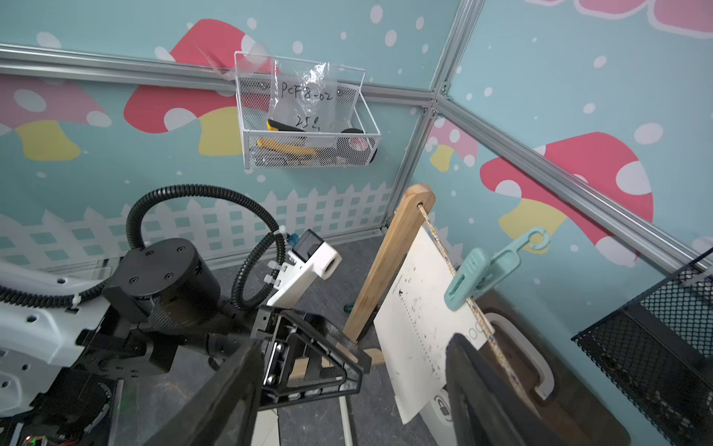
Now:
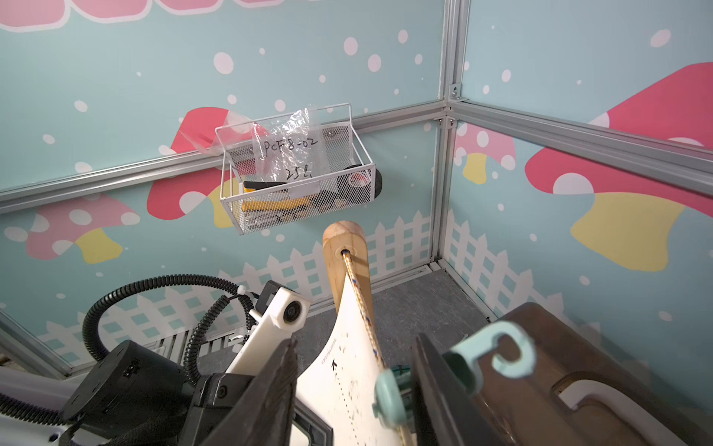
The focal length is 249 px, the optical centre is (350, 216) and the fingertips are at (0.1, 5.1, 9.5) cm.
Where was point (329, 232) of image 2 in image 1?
[416, 188]
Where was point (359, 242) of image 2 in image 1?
[432, 199]
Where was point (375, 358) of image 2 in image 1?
[450, 274]
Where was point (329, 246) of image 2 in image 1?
[415, 199]
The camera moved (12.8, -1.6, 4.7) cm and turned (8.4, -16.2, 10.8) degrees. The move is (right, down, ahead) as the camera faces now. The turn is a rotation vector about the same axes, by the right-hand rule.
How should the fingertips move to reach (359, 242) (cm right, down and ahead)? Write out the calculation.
Same point in image 1: (432, 199)
Lens distortion: small
Without the rotation = (432, 199) rotated by (-8.4, 16.2, -10.8) degrees = (518, 211)
Disparity in x = 518 − 359 = 159 px
Pixels from centre = 518 − 350 = 168 px
Depth = (focal length × move right − pixels from centre × move ahead) ÷ disparity = (249 × 12.8 − 168 × 4.7) ÷ 159 = (3187.2 − 789.6) ÷ 159 = 2397.6 ÷ 159 = 15.1 cm
Right of the camera = (x − centre x) × depth ÷ focal length = (359 − 350) × 15.1 ÷ 249 = 0.5 cm
Down from the camera = (y − centre y) × depth ÷ focal length = (242 − 216) × 15.1 ÷ 249 = 1.6 cm
Offset = (right, down, depth) − fingertips = (0.5, 1.6, 15.1) − (0.1, 5.1, 9.5) = (0.4, -3.5, 5.6) cm
Between the fingers? no
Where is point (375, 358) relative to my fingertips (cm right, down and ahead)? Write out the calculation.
Same point in image 1: (450, 274)
Lens distortion: small
Without the rotation = (450, 274) rotated by (-8.4, 16.2, -10.8) degrees = (569, 297)
Disparity in x = 569 − 375 = 194 px
Pixels from centre = 569 − 350 = 219 px
Depth = (focal length × move right − pixels from centre × move ahead) ÷ disparity = (249 × 12.8 − 219 × 4.7) ÷ 194 = (3187.2 − 1029.3) ÷ 194 = 2157.9 ÷ 194 = 11.1 cm
Right of the camera ≈ 1.1 cm
Down from the camera ≈ 5.9 cm
Offset = (right, down, depth) − fingertips = (1.1, 5.9, 11.1) − (0.1, 5.1, 9.5) = (1.0, 0.8, 1.6) cm
Between the fingers? maybe
